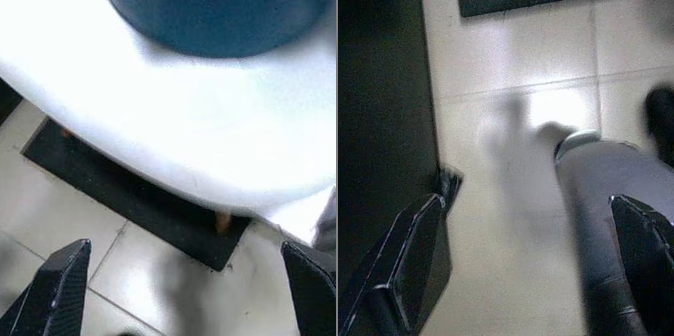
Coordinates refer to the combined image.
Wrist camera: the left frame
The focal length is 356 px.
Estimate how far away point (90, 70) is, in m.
0.259
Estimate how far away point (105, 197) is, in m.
0.649
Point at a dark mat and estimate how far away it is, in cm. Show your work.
Pixel: (141, 205)
Edge pixels: (28, 142), (235, 245)
Size in pixels = √((235 − 28)² + (245 − 142)²) = 231 px
Actual size ≈ 42.9 cm
Depth = focal length × actual size ÷ size in pixels = 356 × 42.9 ÷ 231 = 66.1 cm
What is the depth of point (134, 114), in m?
0.248
